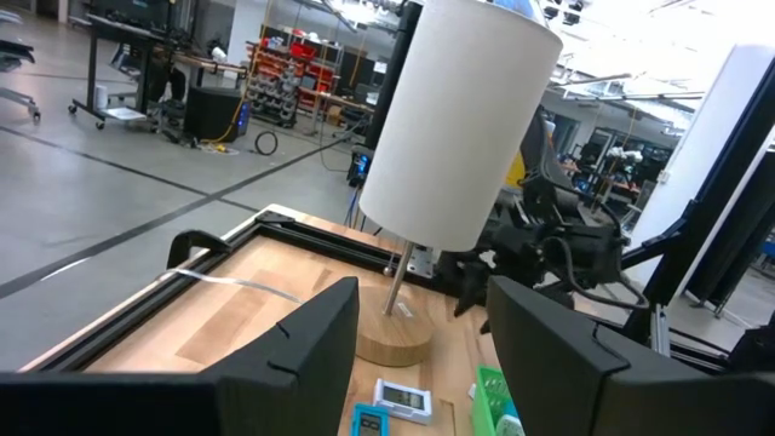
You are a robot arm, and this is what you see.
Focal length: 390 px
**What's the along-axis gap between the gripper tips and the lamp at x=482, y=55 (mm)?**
roughly 249 mm

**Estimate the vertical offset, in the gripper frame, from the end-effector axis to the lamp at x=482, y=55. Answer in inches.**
3.0 in up

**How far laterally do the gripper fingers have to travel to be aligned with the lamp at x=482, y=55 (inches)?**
2.5 in right

